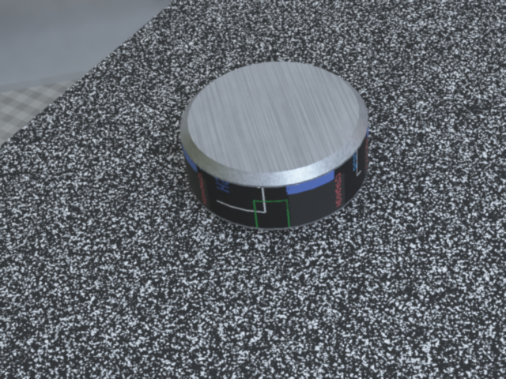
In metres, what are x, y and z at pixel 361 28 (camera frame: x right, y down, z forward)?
(0.060, -0.090, 0.522)

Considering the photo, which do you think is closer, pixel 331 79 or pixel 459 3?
pixel 331 79

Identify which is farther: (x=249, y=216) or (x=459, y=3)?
(x=459, y=3)

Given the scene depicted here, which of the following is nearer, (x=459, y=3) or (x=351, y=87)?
(x=351, y=87)

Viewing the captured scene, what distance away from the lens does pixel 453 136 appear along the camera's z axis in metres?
0.453

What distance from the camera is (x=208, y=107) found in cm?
42.9

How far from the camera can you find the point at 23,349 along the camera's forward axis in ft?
1.259

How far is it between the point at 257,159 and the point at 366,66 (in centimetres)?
12.4

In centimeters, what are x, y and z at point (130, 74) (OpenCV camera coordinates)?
(-6.6, -6.2, 51.0)

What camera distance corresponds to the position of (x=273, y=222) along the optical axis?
0.410 m

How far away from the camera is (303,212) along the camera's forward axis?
0.408m

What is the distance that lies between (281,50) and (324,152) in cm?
12.9

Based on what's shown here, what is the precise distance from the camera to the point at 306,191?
1.311 feet

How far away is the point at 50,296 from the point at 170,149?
0.330 ft

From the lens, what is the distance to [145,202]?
439 millimetres

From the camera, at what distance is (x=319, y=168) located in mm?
397

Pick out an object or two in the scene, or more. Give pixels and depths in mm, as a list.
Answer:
- can [276,144]: 407 mm

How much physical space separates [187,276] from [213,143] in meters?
0.059
